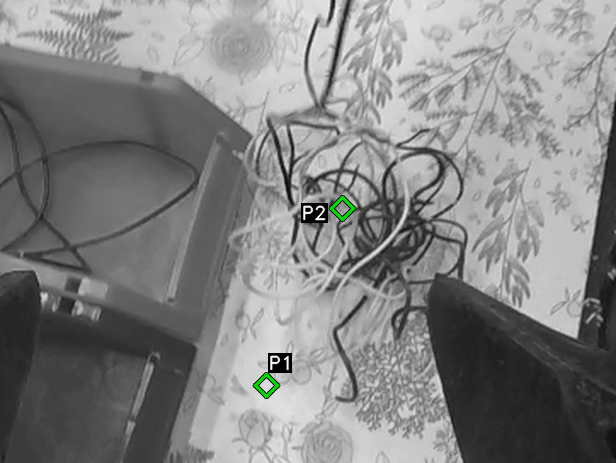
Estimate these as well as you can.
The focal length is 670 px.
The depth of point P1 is 36.5 centimeters.
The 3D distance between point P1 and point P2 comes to 11.1 centimeters.
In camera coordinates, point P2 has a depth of 39.8 centimeters.
